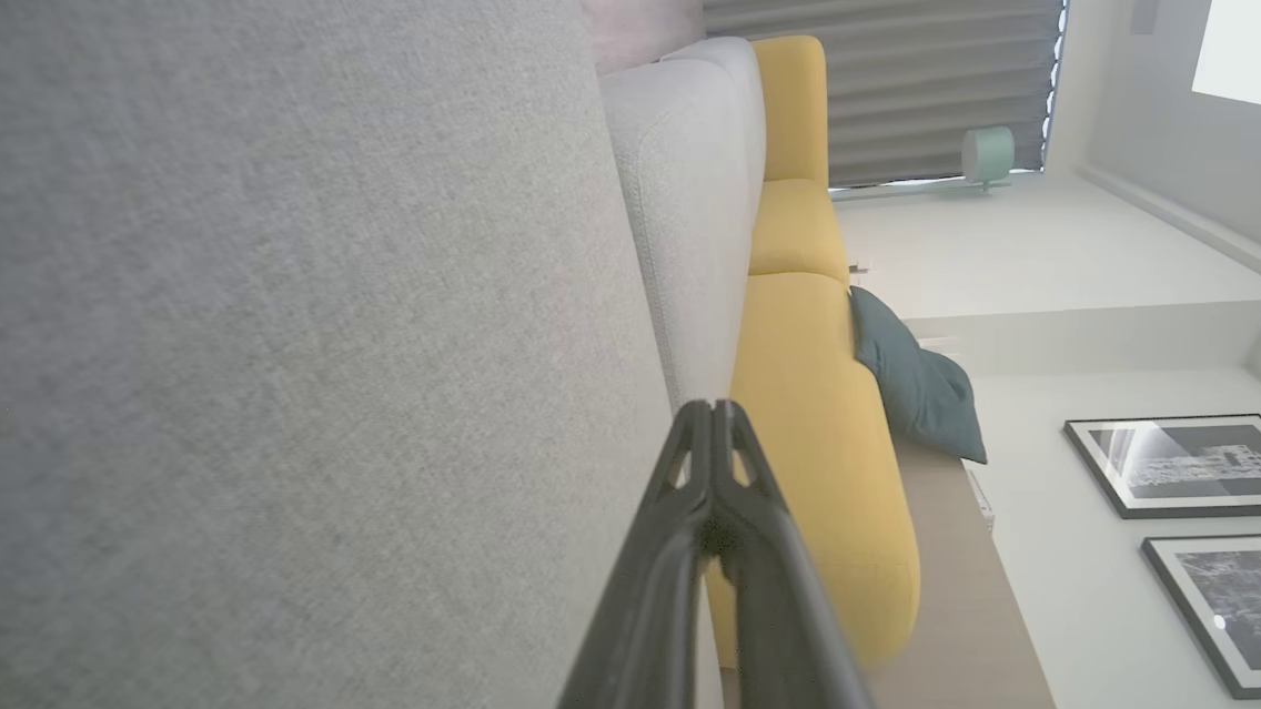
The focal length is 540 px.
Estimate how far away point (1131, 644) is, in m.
1.184
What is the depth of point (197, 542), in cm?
11.1
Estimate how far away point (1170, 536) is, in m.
1.379
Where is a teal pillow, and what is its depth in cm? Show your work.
Location: (927, 394)
Edges: (876, 297), (955, 455)
Size in pixels = sqrt((955 - 876)**2 + (455 - 297)**2) = 177 px
True size ~ 46.2 cm
Distance = focal length * true size / size in pixels = 540 * 46.2 / 177 = 140.9 cm
